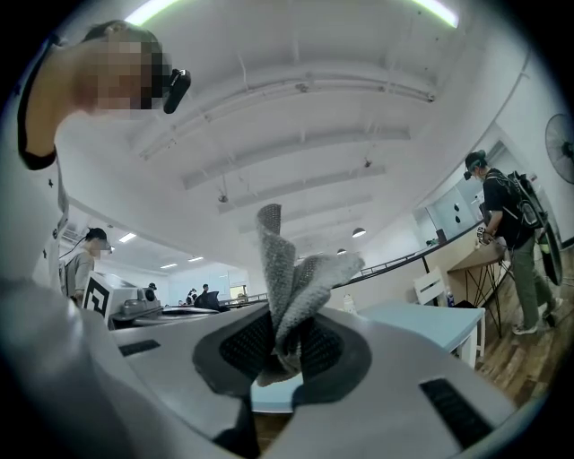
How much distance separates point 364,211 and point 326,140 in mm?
4163

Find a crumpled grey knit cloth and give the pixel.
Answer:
(293, 269)

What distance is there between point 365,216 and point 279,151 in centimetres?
498.1

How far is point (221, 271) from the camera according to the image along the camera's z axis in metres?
5.34

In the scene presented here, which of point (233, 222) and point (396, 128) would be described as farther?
point (233, 222)

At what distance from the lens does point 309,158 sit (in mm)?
2919

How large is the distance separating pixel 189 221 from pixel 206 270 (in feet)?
11.06

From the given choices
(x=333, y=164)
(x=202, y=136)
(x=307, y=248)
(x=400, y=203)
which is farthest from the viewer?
(x=307, y=248)

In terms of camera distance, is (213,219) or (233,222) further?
(233,222)

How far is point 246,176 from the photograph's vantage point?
117.42 inches

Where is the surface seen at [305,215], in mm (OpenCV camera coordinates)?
(660, -677, 5005)

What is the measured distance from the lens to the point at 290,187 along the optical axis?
3761 millimetres

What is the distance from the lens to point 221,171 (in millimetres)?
2500

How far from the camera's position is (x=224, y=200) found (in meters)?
2.37

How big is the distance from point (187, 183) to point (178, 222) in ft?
2.99

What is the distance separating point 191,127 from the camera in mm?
1459

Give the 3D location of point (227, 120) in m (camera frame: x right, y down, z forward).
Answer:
(-0.959, -1.801, 1.674)

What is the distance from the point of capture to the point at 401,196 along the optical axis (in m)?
3.50
